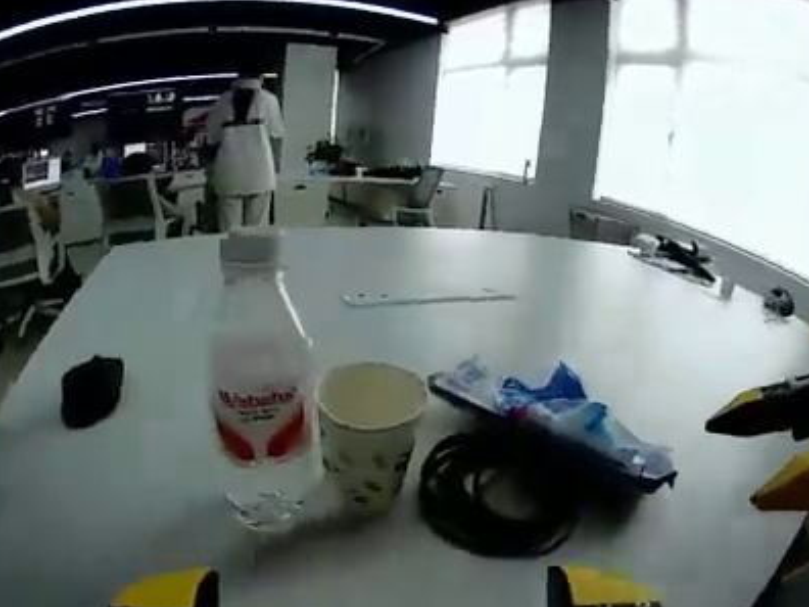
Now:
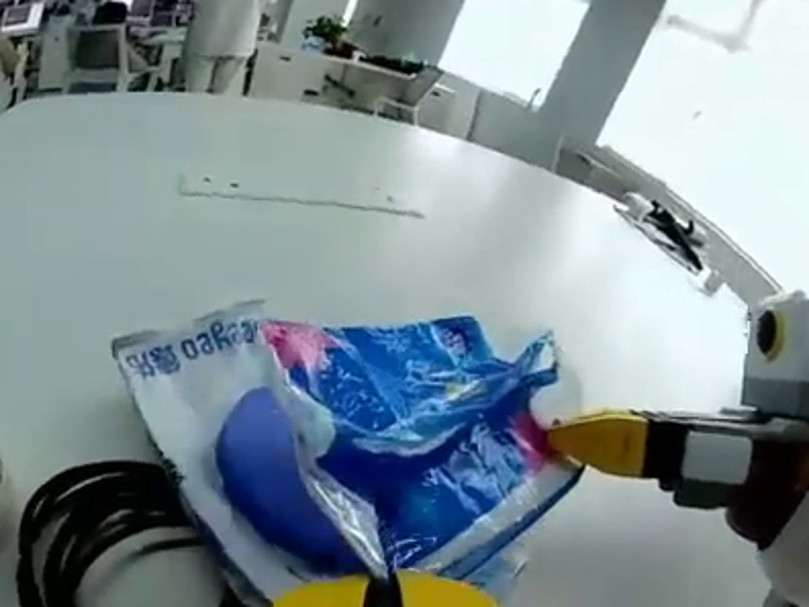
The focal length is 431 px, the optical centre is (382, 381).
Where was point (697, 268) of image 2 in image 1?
[710, 281]
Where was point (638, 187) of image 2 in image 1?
[640, 227]
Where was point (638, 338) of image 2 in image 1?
[681, 342]
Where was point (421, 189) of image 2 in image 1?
[499, 278]
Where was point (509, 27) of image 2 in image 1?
[485, 110]
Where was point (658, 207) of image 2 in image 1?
[663, 239]
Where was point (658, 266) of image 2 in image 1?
[679, 290]
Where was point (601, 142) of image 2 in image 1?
[597, 194]
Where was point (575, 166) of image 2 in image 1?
[581, 226]
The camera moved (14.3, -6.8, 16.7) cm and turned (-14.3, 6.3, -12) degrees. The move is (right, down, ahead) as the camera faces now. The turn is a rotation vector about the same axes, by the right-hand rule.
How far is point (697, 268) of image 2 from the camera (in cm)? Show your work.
Same point in image 1: (710, 281)
Lens distortion: too large to triangulate
Estimated depth ≈ 116.8 cm
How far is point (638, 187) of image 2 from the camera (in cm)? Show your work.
Same point in image 1: (640, 227)
Lens distortion: too large to triangulate
Estimated depth ≈ 211.7 cm
